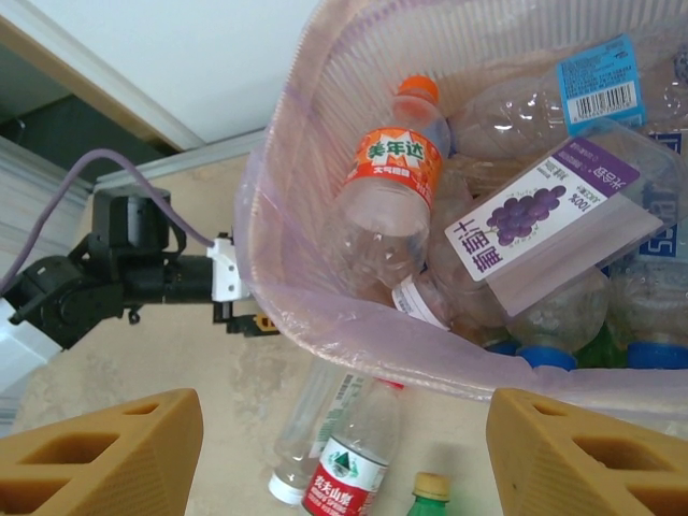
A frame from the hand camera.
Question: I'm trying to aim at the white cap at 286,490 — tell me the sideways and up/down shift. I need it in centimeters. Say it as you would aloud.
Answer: six centimetres left / thirty-two centimetres down

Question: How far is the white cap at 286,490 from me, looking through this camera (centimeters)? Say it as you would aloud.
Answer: forty-two centimetres

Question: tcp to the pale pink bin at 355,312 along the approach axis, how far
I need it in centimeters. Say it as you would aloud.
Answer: eight centimetres

